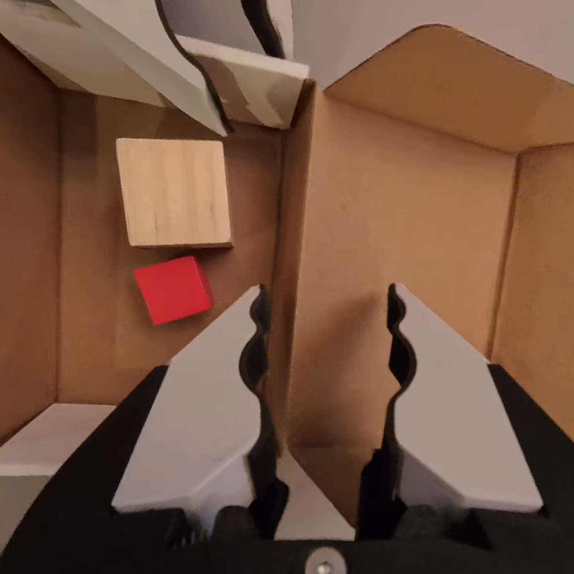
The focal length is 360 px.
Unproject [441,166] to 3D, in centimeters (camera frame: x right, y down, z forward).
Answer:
(7.2, -5.4, 16.2)

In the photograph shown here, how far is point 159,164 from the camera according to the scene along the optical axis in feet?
0.482

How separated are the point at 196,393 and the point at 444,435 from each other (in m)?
0.055

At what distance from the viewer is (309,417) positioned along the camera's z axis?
0.482 ft

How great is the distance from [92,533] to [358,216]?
0.132 m

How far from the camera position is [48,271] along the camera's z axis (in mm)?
175

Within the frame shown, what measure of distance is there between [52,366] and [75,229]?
0.064 meters

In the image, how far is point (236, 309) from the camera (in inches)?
4.58

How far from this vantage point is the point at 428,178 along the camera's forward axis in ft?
0.526

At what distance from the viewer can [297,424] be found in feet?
0.477

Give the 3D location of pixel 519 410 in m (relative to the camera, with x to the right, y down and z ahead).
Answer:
(0.052, 0.027, 0.071)

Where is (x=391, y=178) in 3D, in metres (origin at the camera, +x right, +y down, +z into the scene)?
(0.047, -0.046, 0.155)

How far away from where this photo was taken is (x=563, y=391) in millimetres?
145

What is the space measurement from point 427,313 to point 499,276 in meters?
0.099

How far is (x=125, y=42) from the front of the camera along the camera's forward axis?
11.9 cm

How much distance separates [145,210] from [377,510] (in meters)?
0.141

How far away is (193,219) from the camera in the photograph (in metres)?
0.149
